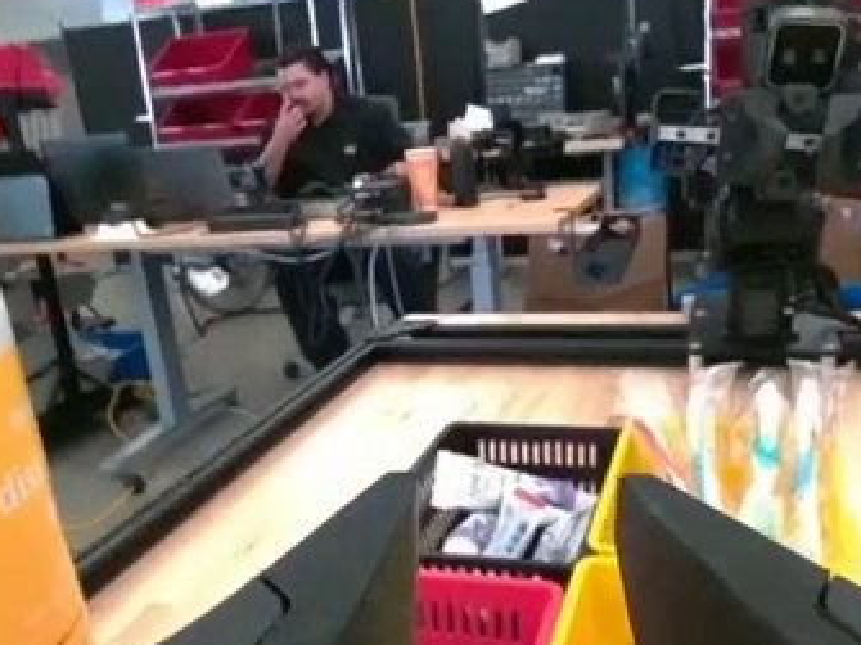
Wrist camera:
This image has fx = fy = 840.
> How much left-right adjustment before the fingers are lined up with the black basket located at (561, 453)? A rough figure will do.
My estimate is 2 inches right.
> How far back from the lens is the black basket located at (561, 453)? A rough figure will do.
Maybe 20 inches.
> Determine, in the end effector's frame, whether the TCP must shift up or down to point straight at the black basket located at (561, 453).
Shift down.
